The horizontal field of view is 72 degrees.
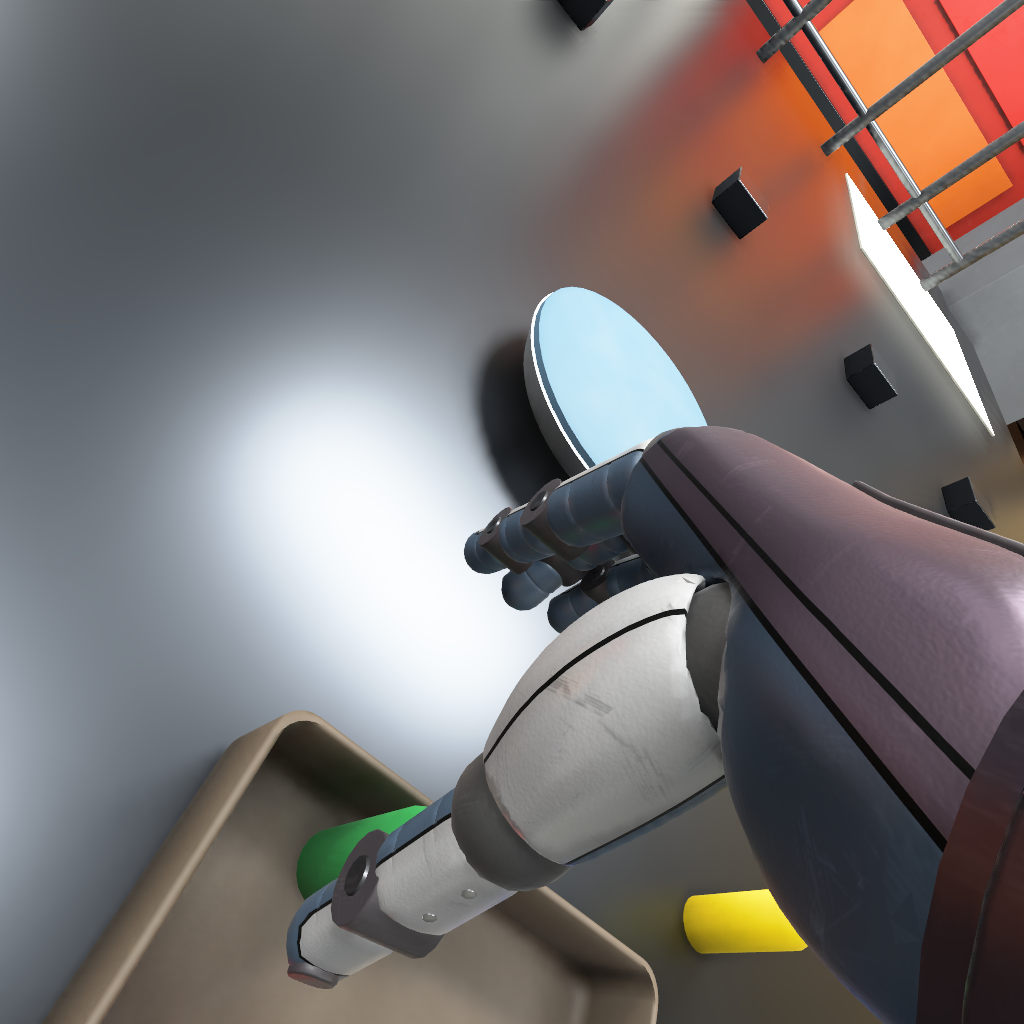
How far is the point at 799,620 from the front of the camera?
0.211 feet

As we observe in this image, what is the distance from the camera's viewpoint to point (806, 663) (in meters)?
0.06

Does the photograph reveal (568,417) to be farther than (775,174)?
No

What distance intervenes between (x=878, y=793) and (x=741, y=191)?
91.5 cm

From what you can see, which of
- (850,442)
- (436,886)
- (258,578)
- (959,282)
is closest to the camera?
(436,886)

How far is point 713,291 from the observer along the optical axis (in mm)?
709

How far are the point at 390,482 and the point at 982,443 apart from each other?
5.649 ft

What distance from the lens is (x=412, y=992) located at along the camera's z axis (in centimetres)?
20.8

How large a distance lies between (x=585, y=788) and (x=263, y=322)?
10.09 inches

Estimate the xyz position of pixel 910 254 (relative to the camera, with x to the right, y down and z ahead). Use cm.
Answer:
(135.2, -87.4, 237.1)

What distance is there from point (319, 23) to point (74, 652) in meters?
0.39

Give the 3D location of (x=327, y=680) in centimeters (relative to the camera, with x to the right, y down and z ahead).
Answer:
(-6.2, 5.7, 23.6)

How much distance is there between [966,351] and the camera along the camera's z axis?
2.26 metres

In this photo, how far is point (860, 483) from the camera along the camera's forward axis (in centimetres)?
8.9

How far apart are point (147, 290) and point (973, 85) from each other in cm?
396.6

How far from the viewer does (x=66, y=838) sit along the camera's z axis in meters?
0.17

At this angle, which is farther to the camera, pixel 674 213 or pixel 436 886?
pixel 674 213

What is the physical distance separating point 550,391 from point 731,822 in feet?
0.78

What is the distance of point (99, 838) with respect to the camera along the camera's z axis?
175 mm

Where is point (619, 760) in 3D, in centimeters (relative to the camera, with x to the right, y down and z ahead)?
(1.2, 2.7, 7.7)

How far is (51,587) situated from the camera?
0.629ft

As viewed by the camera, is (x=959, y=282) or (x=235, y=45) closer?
(x=235, y=45)

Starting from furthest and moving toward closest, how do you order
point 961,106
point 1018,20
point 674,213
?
point 961,106, point 1018,20, point 674,213
